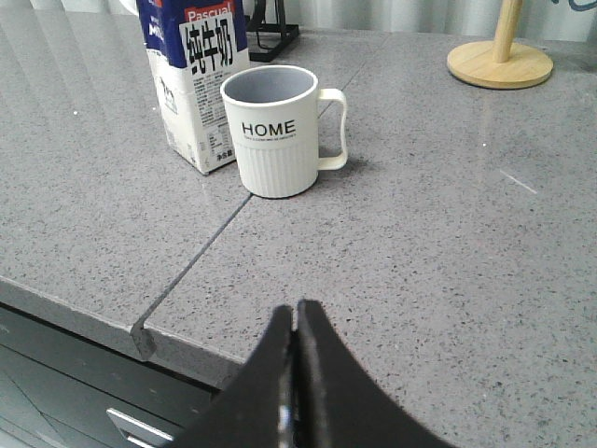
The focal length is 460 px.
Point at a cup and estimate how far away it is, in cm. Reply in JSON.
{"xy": [278, 131], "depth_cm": 37.5}
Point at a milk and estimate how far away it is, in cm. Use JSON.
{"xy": [194, 76], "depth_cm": 39.7}
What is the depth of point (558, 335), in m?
0.29
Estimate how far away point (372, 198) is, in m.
0.41
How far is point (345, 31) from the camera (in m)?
0.76
